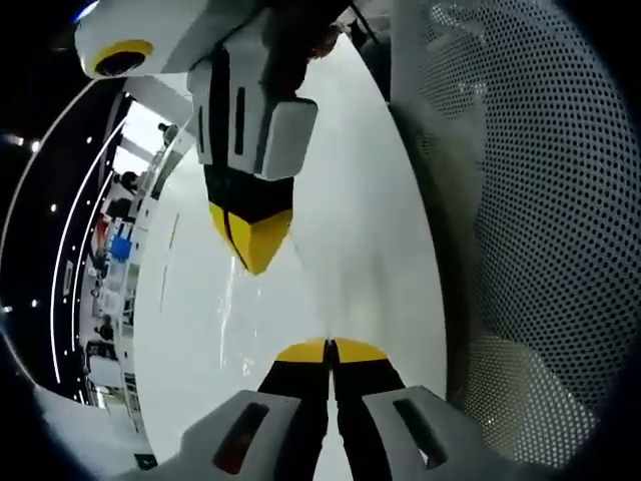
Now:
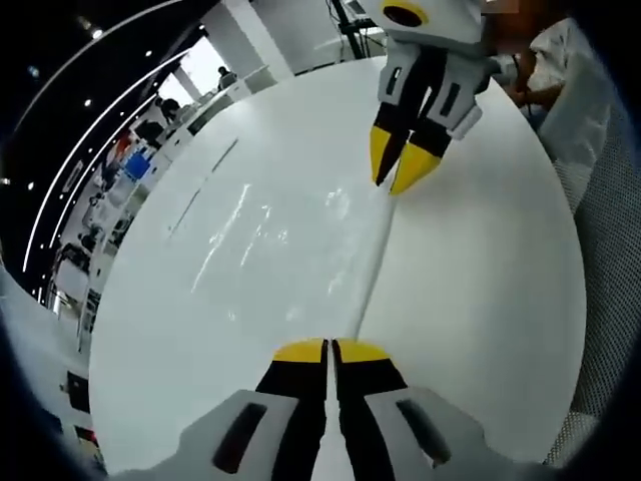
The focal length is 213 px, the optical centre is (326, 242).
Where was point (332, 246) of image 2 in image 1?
[228, 294]
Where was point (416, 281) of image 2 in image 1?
[265, 308]
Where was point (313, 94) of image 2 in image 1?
hidden
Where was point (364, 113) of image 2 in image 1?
hidden
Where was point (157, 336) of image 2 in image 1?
[175, 381]
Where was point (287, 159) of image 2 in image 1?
[204, 228]
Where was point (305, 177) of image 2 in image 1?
[213, 243]
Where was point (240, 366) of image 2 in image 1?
[211, 381]
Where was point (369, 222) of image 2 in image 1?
[241, 271]
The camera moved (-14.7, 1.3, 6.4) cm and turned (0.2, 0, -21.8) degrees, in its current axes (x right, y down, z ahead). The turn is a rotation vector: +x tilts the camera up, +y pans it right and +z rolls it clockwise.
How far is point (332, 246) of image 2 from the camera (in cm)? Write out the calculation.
Match in image 1: (228, 294)
Lens distortion: too large to triangulate
Estimated depth ≈ 18.4 cm
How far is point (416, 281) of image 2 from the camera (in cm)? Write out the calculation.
Match in image 1: (265, 308)
Lens distortion: too large to triangulate
Estimated depth ≈ 14.1 cm
